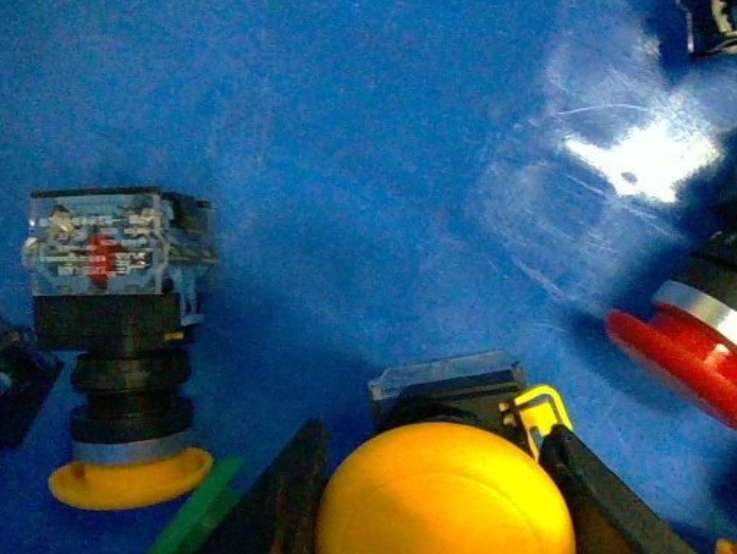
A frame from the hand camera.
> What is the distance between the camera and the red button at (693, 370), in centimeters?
approx. 10.8 cm
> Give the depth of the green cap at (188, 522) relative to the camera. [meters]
approx. 0.142 m
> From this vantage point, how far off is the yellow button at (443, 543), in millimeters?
approx. 76 mm
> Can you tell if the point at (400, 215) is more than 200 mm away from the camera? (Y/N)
N
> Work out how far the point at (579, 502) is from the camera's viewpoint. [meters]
approx. 0.081 m
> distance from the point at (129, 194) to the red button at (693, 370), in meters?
approx. 0.127 m
